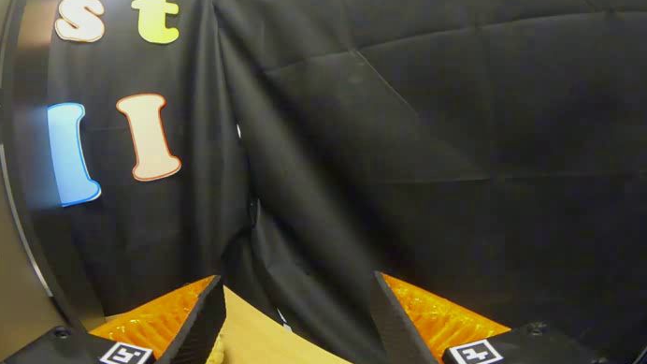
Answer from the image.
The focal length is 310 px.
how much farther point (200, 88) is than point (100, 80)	0.299 metres.
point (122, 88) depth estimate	0.713 metres.
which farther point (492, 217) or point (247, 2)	Point (247, 2).
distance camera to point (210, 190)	0.967 metres.
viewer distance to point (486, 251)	0.584 metres.
